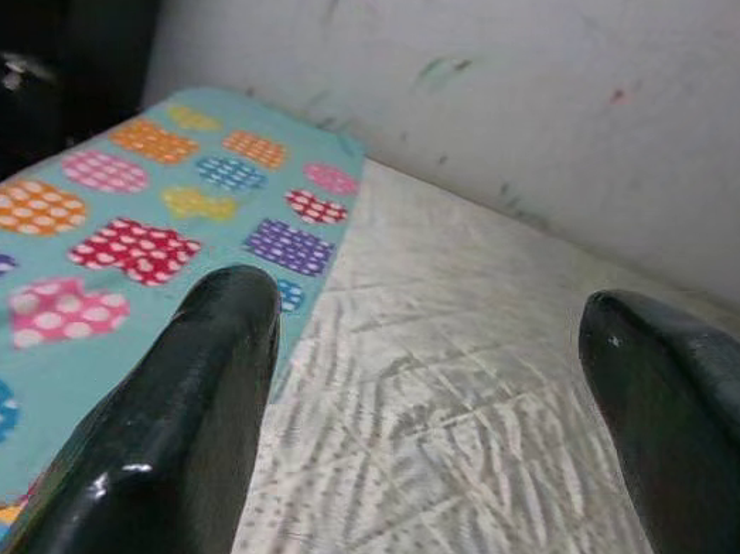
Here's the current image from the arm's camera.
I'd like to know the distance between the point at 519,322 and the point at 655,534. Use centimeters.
The distance is about 97 centimeters.

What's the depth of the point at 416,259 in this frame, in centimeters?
Estimated at 108 centimeters.

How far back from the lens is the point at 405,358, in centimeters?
It's about 80 centimeters away.

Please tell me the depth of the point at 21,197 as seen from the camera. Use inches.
The point at 21,197 sits about 31 inches away.

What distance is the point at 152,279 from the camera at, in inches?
The camera is 29 inches from the point at 152,279.

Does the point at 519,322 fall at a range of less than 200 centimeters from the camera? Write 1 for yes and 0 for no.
1

